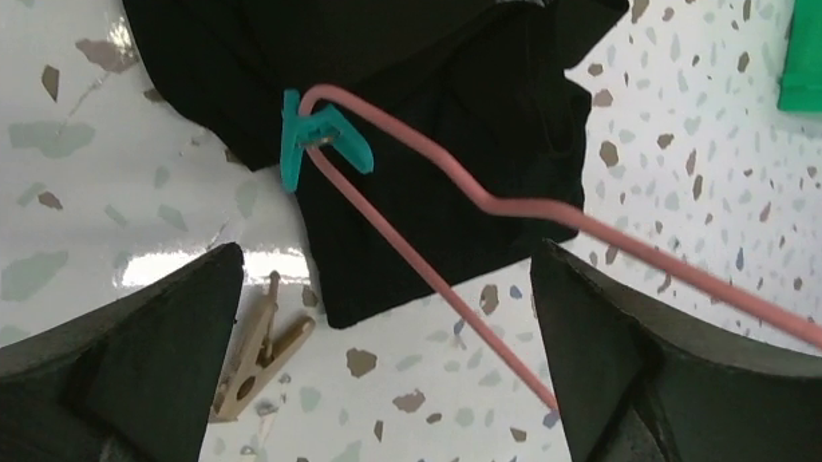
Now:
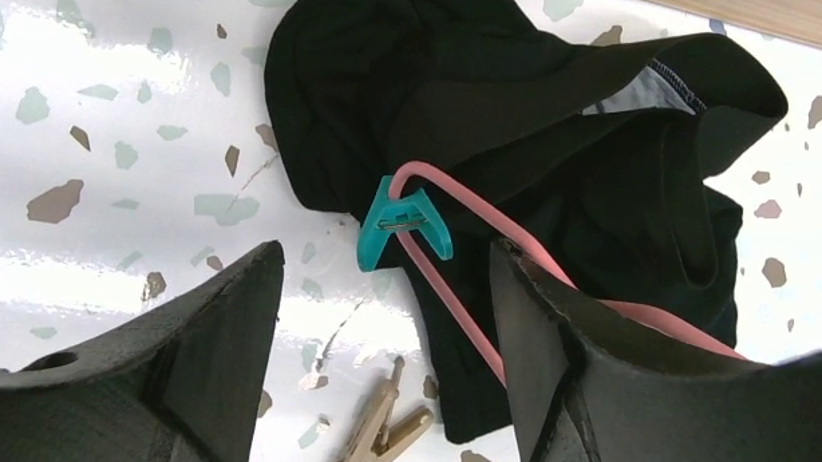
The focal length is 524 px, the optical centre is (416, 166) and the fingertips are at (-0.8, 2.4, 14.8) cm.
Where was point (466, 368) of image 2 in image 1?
[348, 260]
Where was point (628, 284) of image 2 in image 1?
[495, 168]
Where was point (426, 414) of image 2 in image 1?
[307, 321]
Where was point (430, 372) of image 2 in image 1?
[310, 279]
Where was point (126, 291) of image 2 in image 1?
out of view
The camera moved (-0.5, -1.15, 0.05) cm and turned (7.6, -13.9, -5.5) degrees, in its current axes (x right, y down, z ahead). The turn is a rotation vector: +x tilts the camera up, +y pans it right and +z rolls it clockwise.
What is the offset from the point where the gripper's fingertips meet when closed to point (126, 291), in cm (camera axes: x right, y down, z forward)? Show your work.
Same point in image 1: out of view, so can't triangulate
Estimated depth ≈ 21.1 cm
Right of the camera = (x − centre x) × depth / focal length = (126 − 416) × 21.1 / 524 = -11.7 cm
Down from the camera = (y − centre y) × depth / focal length = (291 − 166) × 21.1 / 524 = 5.0 cm
Offset = (right, down, depth) − fingertips = (-11.7, 5.0, 21.1) − (-0.8, 2.4, 14.8) = (-10.9, 2.6, 6.3) cm
Is that point where the fingertips would close? no
